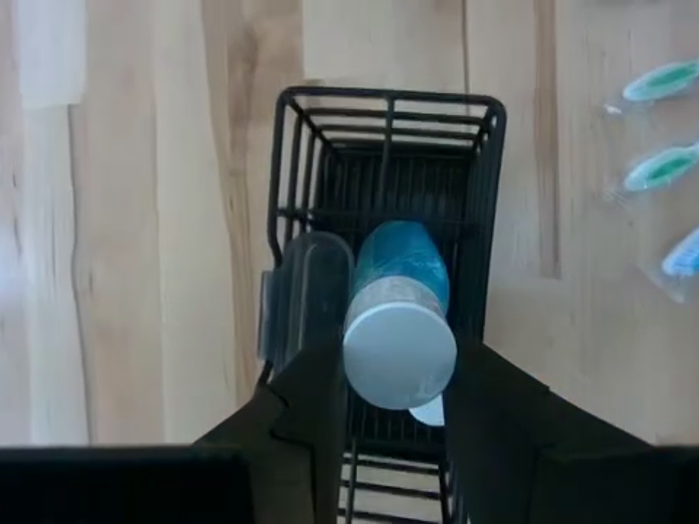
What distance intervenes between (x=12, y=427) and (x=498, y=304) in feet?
0.968

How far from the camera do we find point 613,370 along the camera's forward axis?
23.5cm

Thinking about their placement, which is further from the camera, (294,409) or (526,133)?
(526,133)

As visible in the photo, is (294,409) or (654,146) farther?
(654,146)

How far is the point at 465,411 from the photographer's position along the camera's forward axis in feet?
0.273

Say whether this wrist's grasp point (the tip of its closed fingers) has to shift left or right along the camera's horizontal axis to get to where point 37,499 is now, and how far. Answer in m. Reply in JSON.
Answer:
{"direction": "left", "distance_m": 0.034}

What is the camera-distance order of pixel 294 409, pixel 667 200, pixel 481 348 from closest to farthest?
pixel 294 409, pixel 481 348, pixel 667 200

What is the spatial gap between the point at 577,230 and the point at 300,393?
209mm

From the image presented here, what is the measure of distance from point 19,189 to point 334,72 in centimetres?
20.0

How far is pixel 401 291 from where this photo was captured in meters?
0.095

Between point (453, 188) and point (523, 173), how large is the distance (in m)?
0.039

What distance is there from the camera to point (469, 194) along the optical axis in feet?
0.748

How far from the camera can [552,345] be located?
0.786 ft

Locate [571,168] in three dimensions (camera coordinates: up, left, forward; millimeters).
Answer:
(48, -112, 238)

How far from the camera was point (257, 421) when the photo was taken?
6.4cm

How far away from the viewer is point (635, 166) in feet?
0.766

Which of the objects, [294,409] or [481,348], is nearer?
[294,409]

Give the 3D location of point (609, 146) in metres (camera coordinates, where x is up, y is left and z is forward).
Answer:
(0.058, -0.130, 0.236)

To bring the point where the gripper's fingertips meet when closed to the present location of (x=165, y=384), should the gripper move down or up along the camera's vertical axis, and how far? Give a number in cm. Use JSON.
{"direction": "down", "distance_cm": 5.0}

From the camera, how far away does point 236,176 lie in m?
0.262

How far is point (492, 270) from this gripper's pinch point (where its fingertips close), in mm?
150

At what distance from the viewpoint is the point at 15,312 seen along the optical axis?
28.0cm

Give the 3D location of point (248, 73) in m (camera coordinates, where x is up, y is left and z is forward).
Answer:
(0.105, 0.056, 0.262)

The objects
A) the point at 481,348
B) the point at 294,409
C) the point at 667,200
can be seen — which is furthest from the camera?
the point at 667,200

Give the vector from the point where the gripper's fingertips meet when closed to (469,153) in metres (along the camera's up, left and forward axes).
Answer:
(0.073, -0.049, 0.123)

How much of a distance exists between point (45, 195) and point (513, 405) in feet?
0.979

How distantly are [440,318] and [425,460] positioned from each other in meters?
0.180
